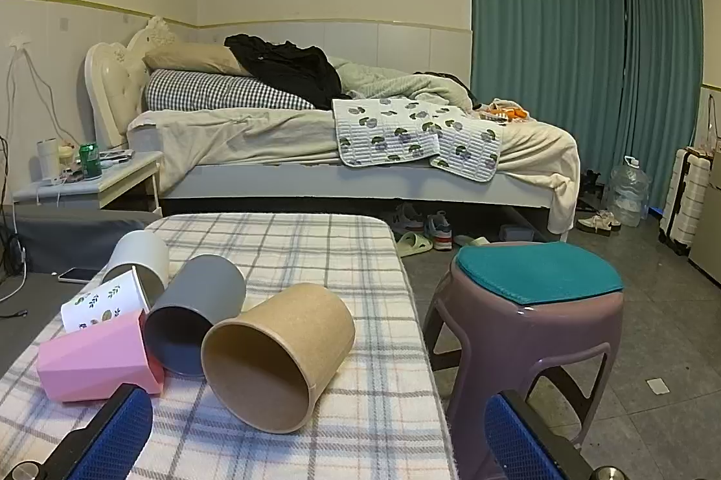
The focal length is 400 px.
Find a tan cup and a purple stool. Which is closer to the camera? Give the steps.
Tan cup: pixel (271, 360), depth ~ 31.7 cm
Purple stool: pixel (512, 345), depth ~ 49.9 cm
Comparison: 31.7 < 49.9
Closer to the camera: tan cup
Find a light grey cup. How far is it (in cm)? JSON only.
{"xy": [203, 295], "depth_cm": 30.2}
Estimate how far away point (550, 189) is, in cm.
146.8
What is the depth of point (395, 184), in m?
1.512
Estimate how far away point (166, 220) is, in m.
0.633
